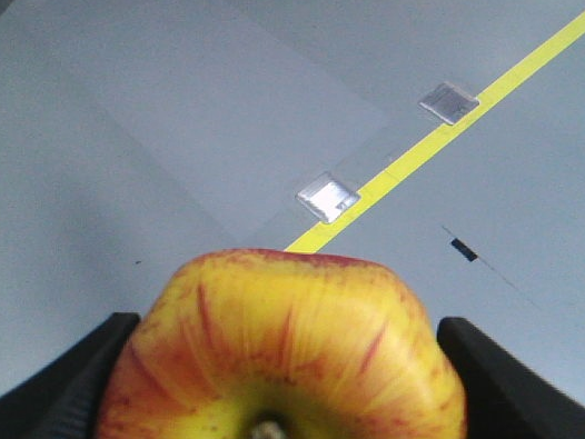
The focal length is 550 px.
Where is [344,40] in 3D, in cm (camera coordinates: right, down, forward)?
(15.6, -54.0, 165.7)

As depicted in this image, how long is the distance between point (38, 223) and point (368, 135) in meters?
0.861

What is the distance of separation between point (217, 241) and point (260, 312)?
3.998 ft

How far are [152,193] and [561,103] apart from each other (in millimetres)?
1088

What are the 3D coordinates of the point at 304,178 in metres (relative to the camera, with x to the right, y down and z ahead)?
(0.031, -0.105, 1.386)

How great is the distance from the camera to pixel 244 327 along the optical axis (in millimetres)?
92

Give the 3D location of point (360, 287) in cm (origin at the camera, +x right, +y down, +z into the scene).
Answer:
(1.2, 1.2, 9.7)

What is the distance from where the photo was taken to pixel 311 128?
58.06 inches

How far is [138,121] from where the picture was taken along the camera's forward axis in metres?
1.529

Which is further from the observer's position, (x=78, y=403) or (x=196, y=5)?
(x=196, y=5)

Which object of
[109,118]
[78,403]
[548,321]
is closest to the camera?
[78,403]

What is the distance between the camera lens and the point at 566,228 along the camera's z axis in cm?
126.1

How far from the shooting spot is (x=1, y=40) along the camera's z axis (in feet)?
5.791

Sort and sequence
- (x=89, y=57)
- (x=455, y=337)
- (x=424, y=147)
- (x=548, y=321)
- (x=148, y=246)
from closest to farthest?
1. (x=455, y=337)
2. (x=548, y=321)
3. (x=148, y=246)
4. (x=424, y=147)
5. (x=89, y=57)

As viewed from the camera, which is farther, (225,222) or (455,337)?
(225,222)

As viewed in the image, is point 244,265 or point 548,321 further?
point 548,321

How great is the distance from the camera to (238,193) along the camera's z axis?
1.374 metres

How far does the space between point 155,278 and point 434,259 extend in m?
0.634

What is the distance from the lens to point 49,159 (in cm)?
147.4

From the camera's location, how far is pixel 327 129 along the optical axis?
1469 mm

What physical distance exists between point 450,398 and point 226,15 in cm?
181.5

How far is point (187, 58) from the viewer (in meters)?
1.659

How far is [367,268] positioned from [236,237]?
1.211m
